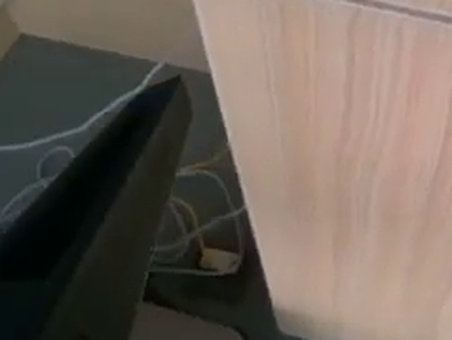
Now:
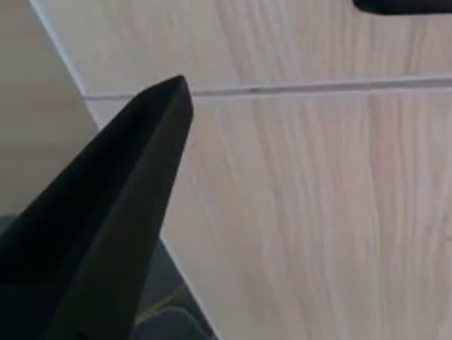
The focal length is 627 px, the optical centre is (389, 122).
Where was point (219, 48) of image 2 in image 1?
out of view
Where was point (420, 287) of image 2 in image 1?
out of view
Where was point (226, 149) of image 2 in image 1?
[311, 49]
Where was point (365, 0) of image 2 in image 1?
out of view
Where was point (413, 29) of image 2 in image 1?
out of view
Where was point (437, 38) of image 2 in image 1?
out of view
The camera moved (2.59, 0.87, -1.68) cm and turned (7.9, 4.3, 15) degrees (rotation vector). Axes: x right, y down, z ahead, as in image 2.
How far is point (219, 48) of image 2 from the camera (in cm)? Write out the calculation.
Same point in image 1: out of view, so can't triangulate
Depth: about 37.2 cm
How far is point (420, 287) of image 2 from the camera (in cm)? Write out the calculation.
Same point in image 1: out of view, so can't triangulate
Depth: about 60.0 cm
